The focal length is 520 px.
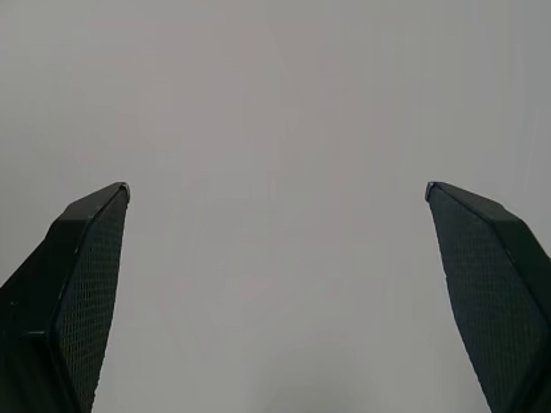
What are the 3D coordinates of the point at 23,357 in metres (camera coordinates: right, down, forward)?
(-0.039, 0.024, 0.080)

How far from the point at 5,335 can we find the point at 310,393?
7.17 inches

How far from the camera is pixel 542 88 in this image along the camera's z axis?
0.892 ft

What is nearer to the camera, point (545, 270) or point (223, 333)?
point (545, 270)

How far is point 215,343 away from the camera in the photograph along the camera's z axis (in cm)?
25.9

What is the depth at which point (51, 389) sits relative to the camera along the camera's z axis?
8.5cm

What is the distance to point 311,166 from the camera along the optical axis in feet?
0.912

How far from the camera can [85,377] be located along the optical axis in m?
0.093

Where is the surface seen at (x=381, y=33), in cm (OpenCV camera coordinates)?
(6.2, -10.0, 30.3)

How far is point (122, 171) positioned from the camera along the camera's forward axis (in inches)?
11.93

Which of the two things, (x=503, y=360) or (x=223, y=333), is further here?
(x=223, y=333)

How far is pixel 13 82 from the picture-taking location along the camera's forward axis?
1.052ft

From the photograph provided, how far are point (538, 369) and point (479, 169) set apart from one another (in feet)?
0.638

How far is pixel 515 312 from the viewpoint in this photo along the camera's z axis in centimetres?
8.9

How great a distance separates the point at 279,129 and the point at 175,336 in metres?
0.123

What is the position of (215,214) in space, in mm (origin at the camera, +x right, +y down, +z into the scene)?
(-33, 4, 284)

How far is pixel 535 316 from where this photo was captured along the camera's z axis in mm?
84

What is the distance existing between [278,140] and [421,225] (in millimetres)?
88

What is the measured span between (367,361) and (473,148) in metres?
0.117

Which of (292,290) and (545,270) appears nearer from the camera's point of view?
(545,270)
